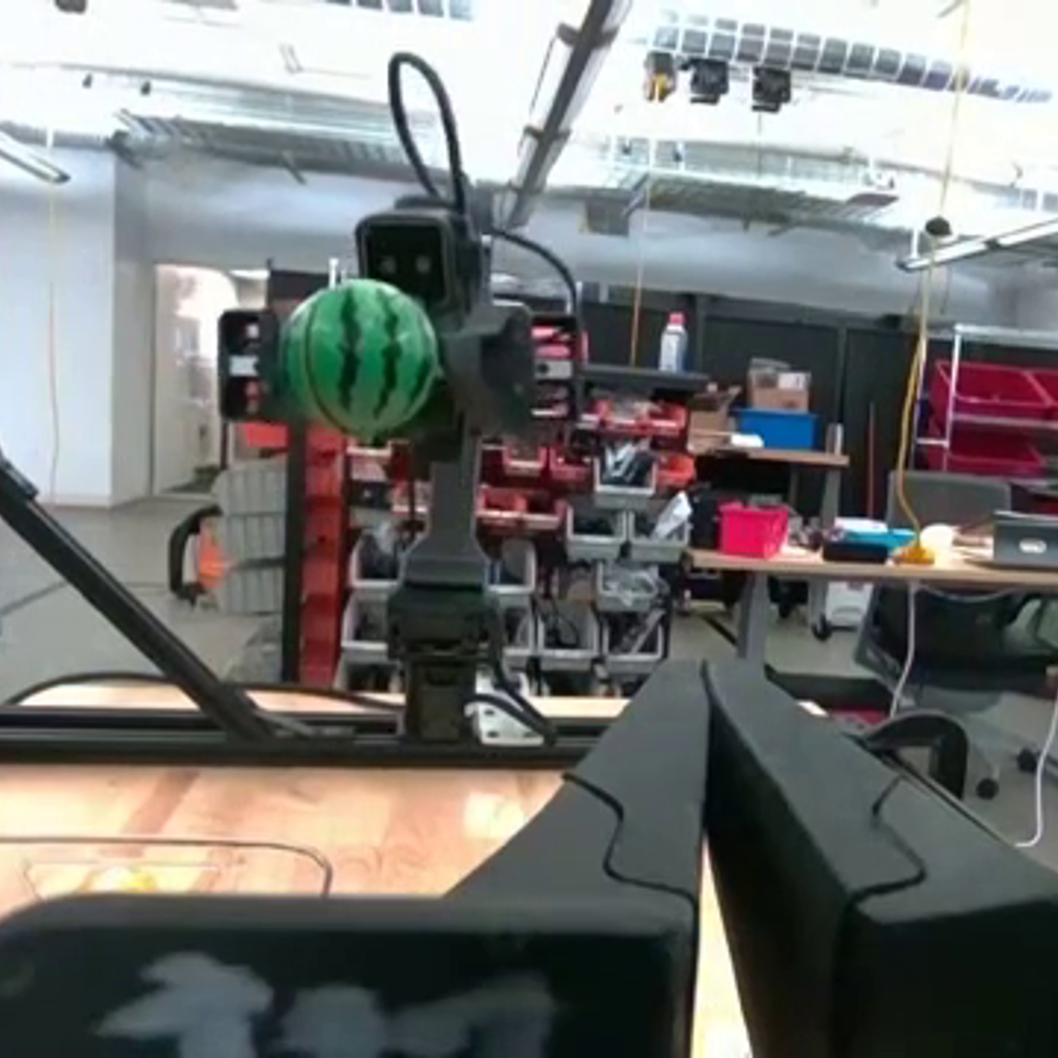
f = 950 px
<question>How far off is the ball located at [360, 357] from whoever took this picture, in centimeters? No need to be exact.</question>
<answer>37 cm</answer>
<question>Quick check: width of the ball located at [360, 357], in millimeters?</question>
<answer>61 mm</answer>
